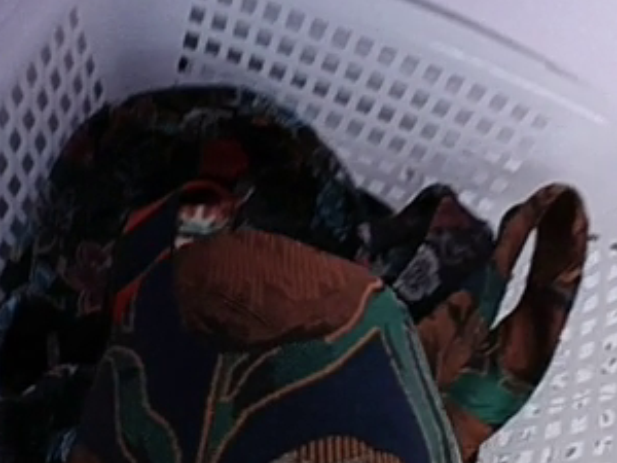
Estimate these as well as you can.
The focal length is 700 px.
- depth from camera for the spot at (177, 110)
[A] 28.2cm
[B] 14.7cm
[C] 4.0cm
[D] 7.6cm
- [A] 28.2cm
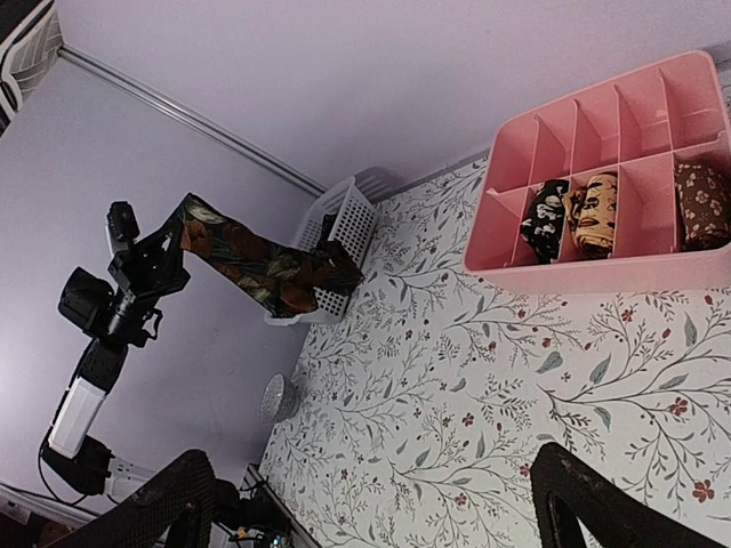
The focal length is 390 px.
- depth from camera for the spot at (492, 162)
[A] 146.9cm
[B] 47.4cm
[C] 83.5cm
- [B] 47.4cm
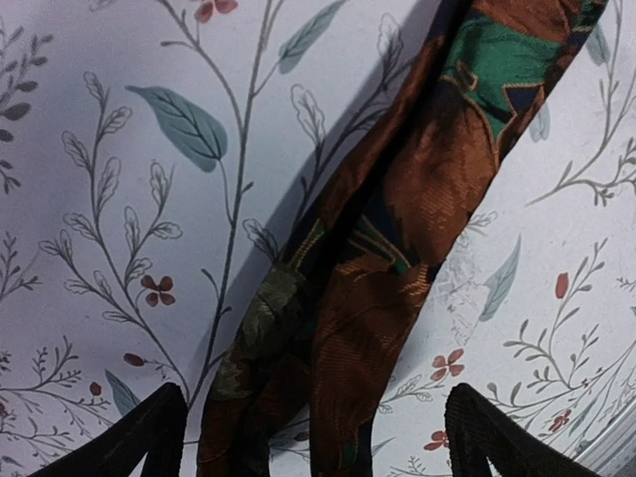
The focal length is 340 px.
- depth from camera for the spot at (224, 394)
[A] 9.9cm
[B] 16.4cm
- [A] 9.9cm
